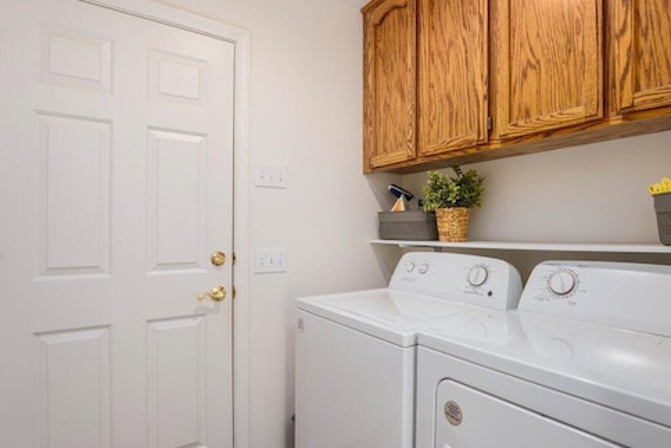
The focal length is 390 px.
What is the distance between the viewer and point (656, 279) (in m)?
0.99

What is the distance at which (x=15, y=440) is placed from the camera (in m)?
1.42

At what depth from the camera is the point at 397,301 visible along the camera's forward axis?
1.55m

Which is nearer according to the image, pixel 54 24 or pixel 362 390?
pixel 362 390

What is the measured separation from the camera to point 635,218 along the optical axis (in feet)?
4.23

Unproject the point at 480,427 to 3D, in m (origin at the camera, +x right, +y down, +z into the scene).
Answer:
(0.34, 0.47, 0.86)

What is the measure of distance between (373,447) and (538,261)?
1.01m

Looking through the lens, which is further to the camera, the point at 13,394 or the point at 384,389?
the point at 13,394

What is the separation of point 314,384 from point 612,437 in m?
1.05

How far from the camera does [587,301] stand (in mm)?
1101

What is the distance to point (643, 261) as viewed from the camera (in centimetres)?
128

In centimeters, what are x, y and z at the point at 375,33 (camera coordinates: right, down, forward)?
(22, -101, 209)

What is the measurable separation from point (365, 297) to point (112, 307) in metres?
0.97

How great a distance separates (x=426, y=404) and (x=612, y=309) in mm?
592

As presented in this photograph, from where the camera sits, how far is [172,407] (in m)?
1.66

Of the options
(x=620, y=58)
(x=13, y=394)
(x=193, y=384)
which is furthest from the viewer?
(x=193, y=384)

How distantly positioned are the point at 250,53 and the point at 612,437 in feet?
6.18

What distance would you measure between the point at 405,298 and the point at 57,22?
5.37 ft

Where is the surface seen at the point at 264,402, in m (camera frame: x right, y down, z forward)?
(-0.33, 0.84, 1.85)

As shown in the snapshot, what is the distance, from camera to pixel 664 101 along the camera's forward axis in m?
0.99

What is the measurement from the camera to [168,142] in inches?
65.9

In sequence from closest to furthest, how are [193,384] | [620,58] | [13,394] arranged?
[620,58] < [13,394] < [193,384]

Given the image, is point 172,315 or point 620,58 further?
point 172,315
